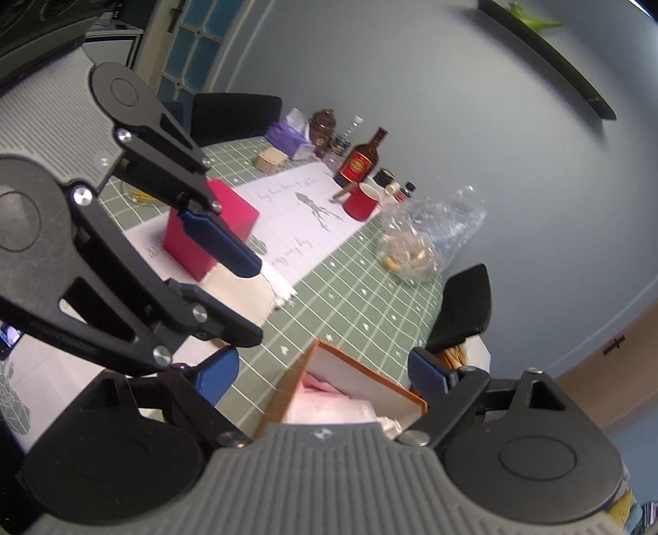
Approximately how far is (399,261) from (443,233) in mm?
250

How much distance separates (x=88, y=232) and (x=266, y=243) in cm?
60.9

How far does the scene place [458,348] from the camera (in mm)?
1036

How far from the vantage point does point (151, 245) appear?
0.52 meters

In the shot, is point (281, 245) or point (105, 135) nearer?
point (105, 135)

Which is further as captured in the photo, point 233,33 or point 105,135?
point 233,33

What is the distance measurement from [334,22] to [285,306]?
3.649 feet

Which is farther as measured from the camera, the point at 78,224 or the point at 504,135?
the point at 504,135

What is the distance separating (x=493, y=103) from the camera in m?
0.83

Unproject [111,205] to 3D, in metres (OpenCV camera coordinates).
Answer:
(-0.437, -0.151, 0.514)

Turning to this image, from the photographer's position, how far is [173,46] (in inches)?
53.38

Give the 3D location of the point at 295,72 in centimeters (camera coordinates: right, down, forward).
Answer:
(-11.8, -86.1, 108.2)

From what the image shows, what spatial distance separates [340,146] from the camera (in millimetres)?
1056

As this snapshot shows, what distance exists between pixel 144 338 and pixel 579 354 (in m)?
1.64

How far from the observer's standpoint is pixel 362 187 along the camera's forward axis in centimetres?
91.7

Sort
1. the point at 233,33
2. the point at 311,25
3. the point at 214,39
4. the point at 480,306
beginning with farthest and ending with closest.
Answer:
the point at 214,39 → the point at 233,33 → the point at 311,25 → the point at 480,306

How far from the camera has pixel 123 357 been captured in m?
0.08

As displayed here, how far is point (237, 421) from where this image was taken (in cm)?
40.8

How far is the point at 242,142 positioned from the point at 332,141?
37.8 cm

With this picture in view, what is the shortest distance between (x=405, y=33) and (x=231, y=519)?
1.26m

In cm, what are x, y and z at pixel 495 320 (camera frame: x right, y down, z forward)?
(76.2, 18.8, 121.2)

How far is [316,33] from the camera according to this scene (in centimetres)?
95.8

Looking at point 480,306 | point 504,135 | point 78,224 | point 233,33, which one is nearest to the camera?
point 78,224
